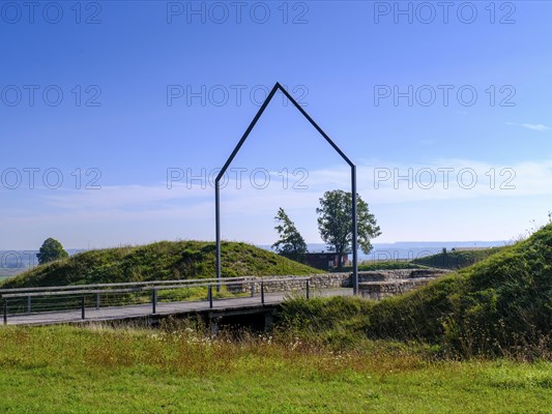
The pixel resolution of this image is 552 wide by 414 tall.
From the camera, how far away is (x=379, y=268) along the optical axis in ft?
186

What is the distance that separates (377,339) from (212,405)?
1094 cm

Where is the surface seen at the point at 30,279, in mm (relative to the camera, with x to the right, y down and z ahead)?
(-15732, 4683, 40874)

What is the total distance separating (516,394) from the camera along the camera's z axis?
9881mm

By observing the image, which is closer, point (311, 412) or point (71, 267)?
point (311, 412)

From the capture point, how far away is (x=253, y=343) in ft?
49.8

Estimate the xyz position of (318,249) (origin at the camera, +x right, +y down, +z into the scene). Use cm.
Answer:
(462, 468, 6975)

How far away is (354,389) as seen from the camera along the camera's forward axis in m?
10.1

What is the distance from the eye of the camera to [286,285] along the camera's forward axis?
3254 centimetres

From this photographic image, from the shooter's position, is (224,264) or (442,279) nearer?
(442,279)

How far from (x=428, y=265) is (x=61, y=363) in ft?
183

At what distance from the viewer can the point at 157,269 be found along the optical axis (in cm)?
3835

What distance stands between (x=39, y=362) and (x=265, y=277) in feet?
71.8

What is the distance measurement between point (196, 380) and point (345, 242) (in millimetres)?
57965

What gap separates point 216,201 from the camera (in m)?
28.8

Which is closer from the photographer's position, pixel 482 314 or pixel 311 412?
pixel 311 412

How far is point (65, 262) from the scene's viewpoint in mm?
42458

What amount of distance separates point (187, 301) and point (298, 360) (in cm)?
1363

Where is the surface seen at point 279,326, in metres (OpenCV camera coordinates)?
(0.11, 4.21, 22.53)

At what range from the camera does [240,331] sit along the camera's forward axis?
67.3 ft

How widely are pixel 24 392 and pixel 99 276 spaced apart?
29.9m

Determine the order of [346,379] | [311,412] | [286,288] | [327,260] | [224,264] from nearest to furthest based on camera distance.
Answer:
[311,412], [346,379], [286,288], [224,264], [327,260]

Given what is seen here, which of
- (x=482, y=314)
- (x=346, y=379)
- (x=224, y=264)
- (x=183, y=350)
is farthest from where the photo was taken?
(x=224, y=264)
